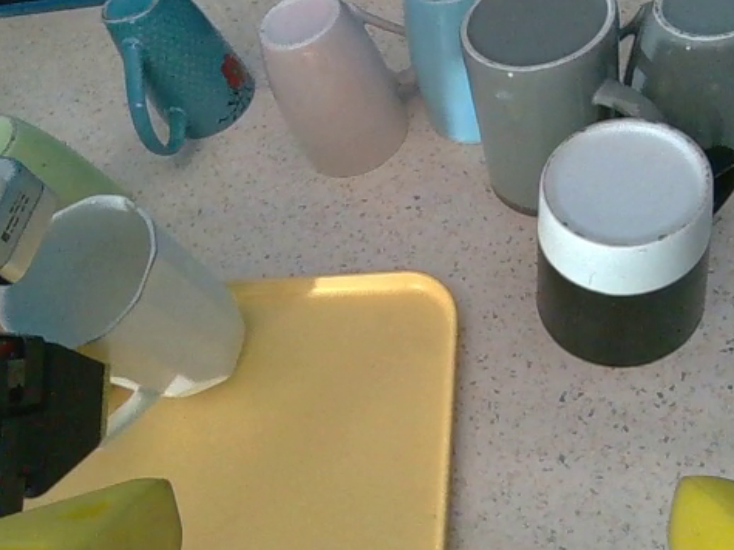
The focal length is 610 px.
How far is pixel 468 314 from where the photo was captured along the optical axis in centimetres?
34.9

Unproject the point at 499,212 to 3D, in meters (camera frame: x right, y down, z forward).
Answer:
(0.084, -0.039, 0.377)

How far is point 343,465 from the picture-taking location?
326mm

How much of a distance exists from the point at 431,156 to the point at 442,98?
0.04 metres

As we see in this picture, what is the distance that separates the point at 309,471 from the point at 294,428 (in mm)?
27

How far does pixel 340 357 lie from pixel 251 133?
0.22 m

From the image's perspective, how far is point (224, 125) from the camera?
0.50 meters

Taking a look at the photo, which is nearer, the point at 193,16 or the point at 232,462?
the point at 232,462

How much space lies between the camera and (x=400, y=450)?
1.047 ft

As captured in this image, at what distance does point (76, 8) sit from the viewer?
2.312 ft

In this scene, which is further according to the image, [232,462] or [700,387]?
[232,462]

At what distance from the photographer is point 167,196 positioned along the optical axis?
48.5 cm

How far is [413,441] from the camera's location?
31.9cm

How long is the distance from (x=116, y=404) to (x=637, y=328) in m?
0.31

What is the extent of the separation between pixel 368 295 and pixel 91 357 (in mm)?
157

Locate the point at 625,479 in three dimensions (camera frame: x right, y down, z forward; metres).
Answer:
(0.123, 0.098, 0.277)

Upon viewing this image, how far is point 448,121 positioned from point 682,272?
20.6cm

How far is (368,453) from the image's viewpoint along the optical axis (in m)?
0.33

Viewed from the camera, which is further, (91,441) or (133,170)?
(133,170)

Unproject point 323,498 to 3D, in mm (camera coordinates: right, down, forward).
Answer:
(-23, 118, 321)

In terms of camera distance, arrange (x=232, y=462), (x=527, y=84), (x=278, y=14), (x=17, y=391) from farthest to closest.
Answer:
(x=278, y=14) > (x=232, y=462) > (x=527, y=84) > (x=17, y=391)

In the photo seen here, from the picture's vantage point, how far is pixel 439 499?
292 millimetres

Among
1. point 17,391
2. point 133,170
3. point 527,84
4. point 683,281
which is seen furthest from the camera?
point 133,170
